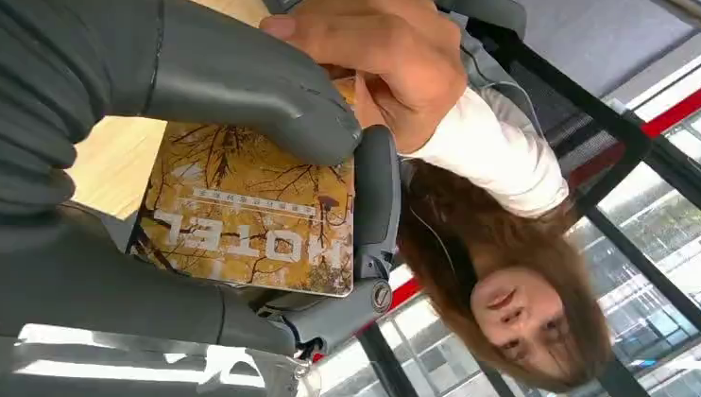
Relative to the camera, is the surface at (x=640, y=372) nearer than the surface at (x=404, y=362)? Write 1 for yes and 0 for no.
1
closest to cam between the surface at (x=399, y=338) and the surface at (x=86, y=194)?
The surface at (x=86, y=194).
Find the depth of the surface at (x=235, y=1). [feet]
Around 1.4 ft.
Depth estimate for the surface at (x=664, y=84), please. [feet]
Around 9.9 ft.
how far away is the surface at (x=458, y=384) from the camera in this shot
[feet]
Around 10.4 ft.
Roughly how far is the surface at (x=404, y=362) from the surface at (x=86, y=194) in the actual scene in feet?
Around 10.6 ft.
